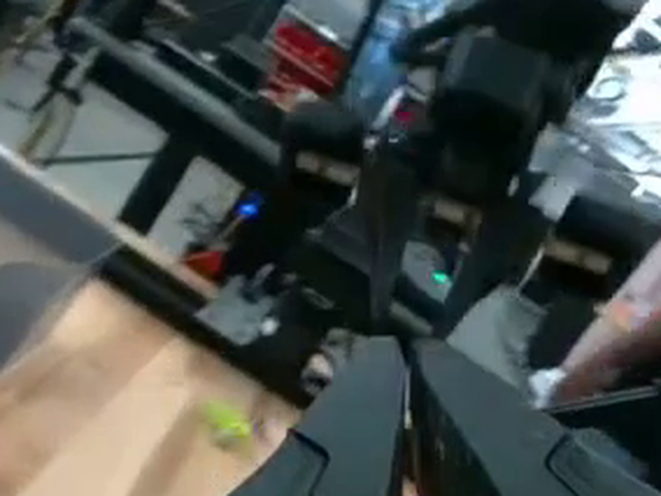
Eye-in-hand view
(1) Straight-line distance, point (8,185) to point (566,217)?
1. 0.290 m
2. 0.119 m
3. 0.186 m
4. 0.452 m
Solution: 4.
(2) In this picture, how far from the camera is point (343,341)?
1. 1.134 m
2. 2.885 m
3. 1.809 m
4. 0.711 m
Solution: 4.
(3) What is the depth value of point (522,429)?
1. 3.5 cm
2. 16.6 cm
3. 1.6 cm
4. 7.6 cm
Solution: 4.
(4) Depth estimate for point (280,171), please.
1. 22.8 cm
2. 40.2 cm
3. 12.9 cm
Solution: 2.
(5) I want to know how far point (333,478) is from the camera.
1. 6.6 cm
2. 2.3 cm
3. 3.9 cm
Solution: 1.
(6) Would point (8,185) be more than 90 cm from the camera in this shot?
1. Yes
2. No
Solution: 2.
